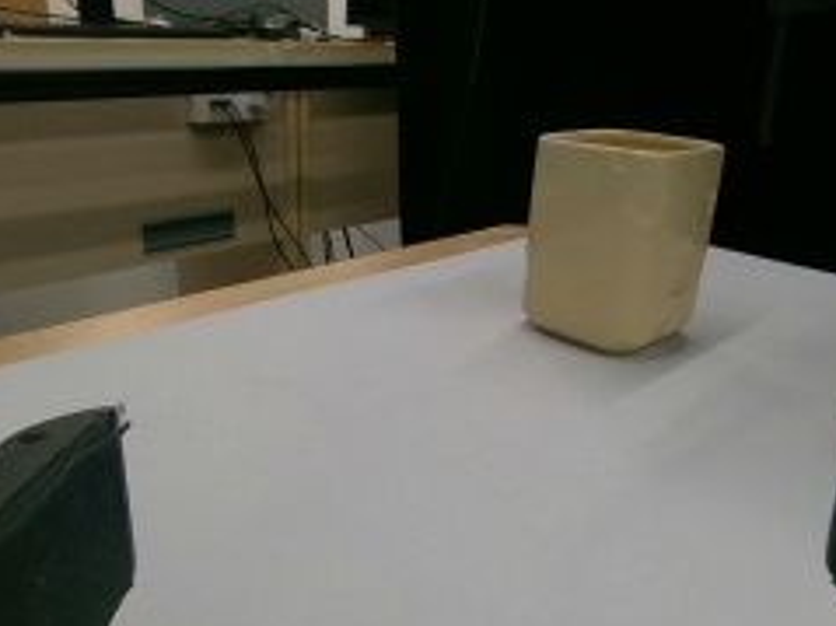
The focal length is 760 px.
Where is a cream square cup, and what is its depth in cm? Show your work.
Pixel: (624, 194)
Edge pixels: (529, 228), (706, 253)
Span in the image = sqrt((706 - 529)^2 + (253 - 228)^2) = 179 px
Real span: about 9.8 cm
Distance from the camera = focal length * real span / span in the image = 760 * 9.8 / 179 = 41.6 cm
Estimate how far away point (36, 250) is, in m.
1.39
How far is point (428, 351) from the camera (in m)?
0.42
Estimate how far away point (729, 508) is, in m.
0.29
